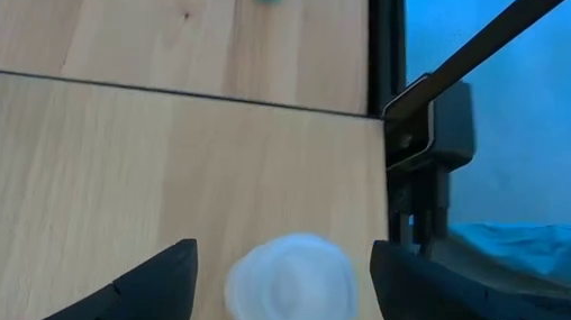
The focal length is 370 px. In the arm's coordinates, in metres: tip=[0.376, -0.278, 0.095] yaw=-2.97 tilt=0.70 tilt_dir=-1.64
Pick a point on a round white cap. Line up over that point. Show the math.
Round white cap: pixel (293, 291)
Spot straight below the gripper: (284, 262)
Gap right in the picture: about -0.001 m
Gap up in the picture: about -0.010 m
Picture right, in the arm's axes = (cos(yaw), sin(yaw)) = (cos(-2.97), sin(-2.97)) = (-0.985, -0.171)
Picture up, in the arm's axes = (-sin(yaw), cos(yaw)) = (0.171, -0.985)
Move = gap right * picture right + gap up * picture up = -0.001 * (-0.985, -0.171) + (-0.010) * (0.171, -0.985) = (-0.001, 0.010) m
New position = tip + move = (0.376, -0.278) + (-0.001, 0.010) = (0.375, -0.268) m
Length of the move = sqrt((-0.001)^2 + 0.010^2) = 0.010 m
Already lined up (within 0.02 m)? 0.010 < 0.02, so yes
